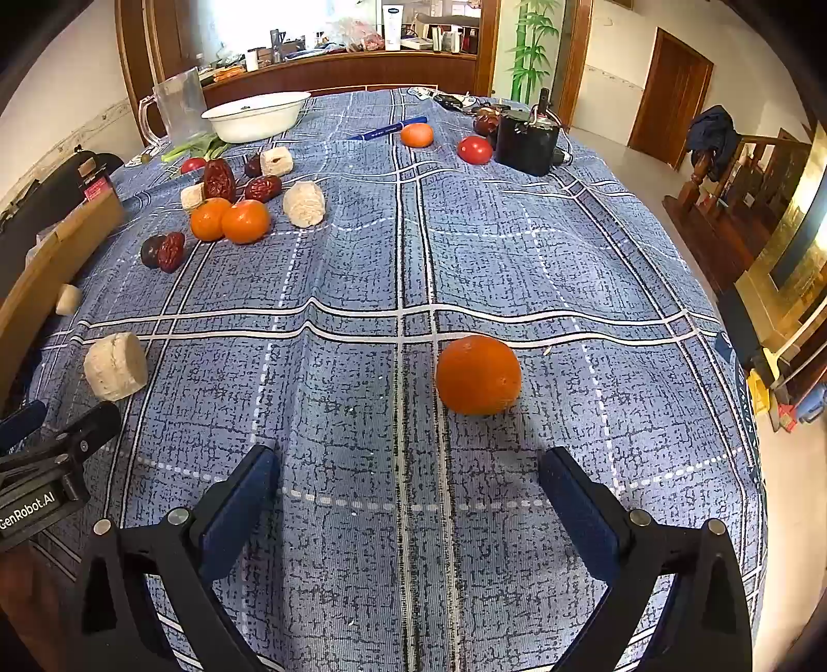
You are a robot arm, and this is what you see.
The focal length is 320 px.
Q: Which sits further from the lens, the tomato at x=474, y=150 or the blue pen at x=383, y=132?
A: the blue pen
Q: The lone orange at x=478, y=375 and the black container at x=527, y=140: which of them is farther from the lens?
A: the black container
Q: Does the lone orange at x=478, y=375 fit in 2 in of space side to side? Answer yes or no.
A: yes
